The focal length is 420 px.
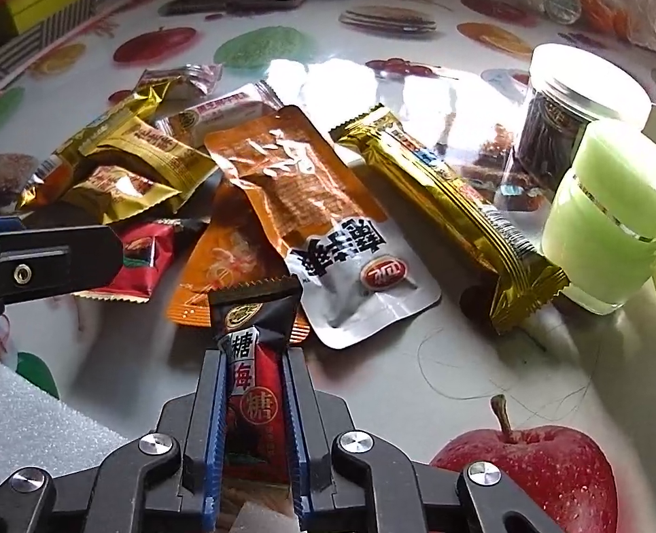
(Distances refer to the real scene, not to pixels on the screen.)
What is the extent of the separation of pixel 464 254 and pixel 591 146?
7.1 centimetres

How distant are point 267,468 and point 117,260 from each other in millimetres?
75

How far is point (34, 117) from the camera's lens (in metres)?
0.26

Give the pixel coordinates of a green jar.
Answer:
(608, 225)

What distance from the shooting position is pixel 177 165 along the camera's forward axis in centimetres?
18.5

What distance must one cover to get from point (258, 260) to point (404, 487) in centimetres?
11.2

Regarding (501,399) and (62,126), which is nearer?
(501,399)

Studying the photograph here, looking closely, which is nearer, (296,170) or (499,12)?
(296,170)

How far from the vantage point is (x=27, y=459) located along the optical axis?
0.11 meters

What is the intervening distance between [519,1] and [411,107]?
331 mm

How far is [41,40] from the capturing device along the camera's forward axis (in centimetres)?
38.9

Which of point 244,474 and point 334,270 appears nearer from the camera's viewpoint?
point 244,474

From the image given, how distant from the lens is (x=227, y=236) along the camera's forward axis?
0.564ft

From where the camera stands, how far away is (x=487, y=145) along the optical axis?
0.729ft

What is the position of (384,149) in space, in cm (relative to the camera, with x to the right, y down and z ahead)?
(2.7, -5.3, 18.6)

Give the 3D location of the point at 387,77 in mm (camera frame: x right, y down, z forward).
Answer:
(45, -130, 269)

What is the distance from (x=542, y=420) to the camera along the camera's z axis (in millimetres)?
130

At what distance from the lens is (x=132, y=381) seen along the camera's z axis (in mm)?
139
